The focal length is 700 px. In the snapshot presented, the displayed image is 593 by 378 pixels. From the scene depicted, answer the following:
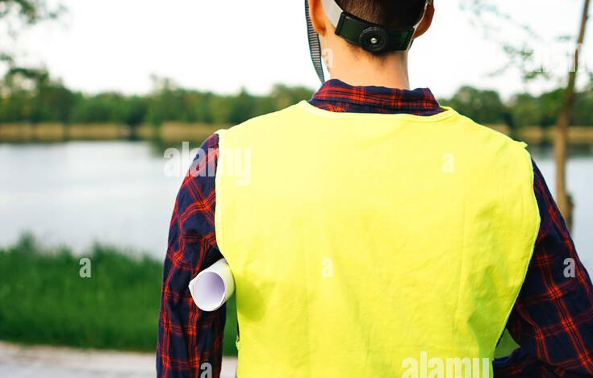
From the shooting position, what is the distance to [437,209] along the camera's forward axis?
125cm

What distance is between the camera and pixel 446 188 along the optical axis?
4.12 feet

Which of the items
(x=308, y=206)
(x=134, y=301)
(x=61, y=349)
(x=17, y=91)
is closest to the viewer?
(x=308, y=206)

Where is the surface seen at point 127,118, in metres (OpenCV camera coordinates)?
(-13.70, -5.79, 55.89)

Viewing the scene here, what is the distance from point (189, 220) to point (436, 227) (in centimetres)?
44

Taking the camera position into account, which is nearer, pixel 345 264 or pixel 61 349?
pixel 345 264

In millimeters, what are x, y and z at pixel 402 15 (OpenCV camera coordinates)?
(202, -334, 1395)

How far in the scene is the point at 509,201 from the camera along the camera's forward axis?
1281mm

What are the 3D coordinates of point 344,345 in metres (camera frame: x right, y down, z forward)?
(0.08, 0.28, 1.26)

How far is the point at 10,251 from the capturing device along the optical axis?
6.97m

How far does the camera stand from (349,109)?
1.31 meters

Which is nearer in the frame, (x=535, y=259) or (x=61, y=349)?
(x=535, y=259)

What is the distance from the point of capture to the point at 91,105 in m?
49.7

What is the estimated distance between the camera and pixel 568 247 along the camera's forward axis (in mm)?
1380

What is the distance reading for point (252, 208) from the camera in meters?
1.21

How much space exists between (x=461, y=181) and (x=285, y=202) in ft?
1.02

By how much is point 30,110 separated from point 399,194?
415 inches

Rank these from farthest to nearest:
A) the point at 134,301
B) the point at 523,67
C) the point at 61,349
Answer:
1. the point at 523,67
2. the point at 134,301
3. the point at 61,349

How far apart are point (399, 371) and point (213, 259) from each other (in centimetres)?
40

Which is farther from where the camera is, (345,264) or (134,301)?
(134,301)

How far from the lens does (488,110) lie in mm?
7071

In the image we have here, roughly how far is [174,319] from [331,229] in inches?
14.0

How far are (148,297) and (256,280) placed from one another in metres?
4.49
